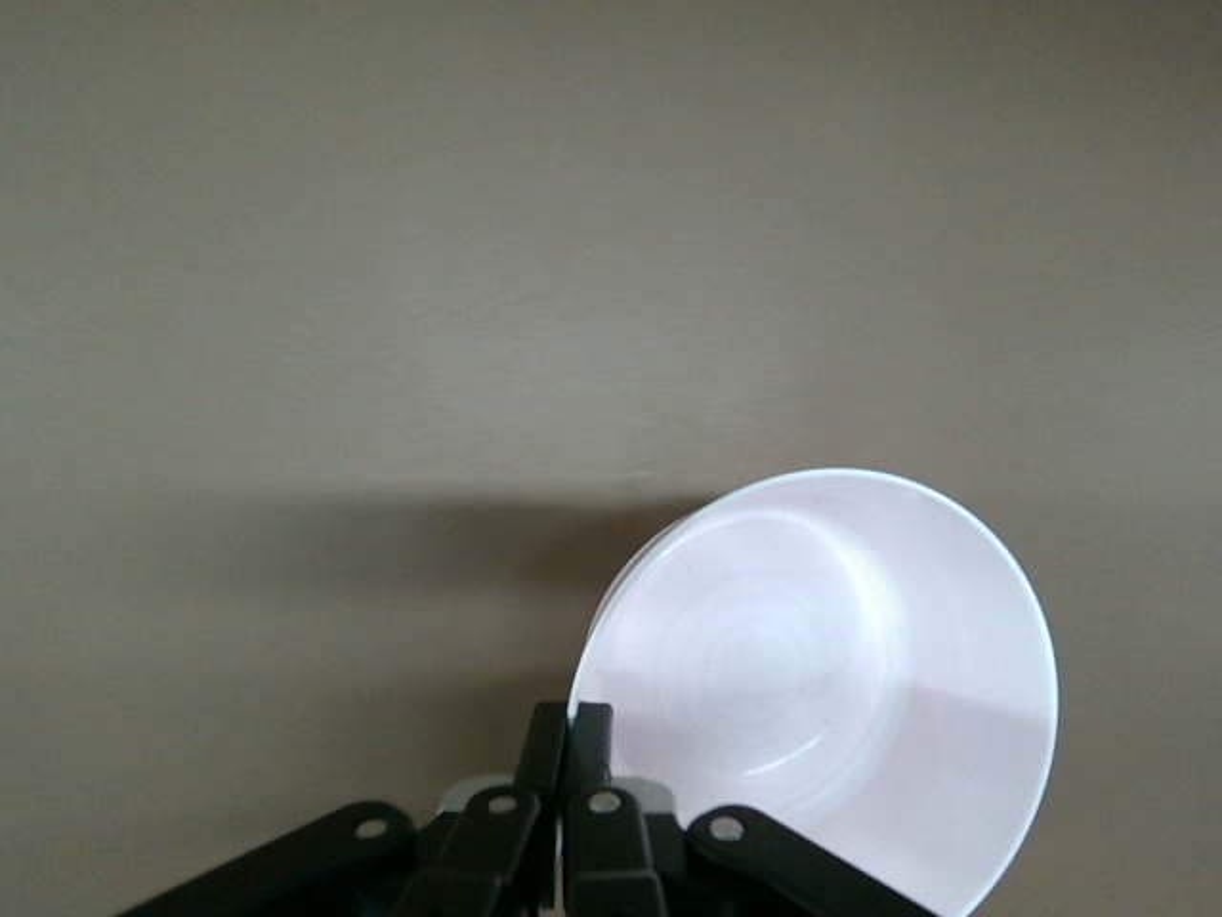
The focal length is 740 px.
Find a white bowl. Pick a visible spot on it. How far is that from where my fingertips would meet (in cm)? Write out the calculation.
Where the fingertips would meet: pixel (570, 746), depth ≈ 16.4 cm
White bowl: pixel (821, 654), depth ≈ 21.0 cm
Ahead = object depth − fingertip depth = 21.0 − 16.4 = 4.6 cm
Right of the fingertips ≈ 6.9 cm
Down from the fingertips ≈ -0.9 cm
Straight-line distance = √(ahead² + right² + down²) = √(4.6² + 6.9² + (-0.9)²) = 8.3 cm
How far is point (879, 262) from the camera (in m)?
0.25
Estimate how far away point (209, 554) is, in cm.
23.9
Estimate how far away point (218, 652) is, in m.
0.24
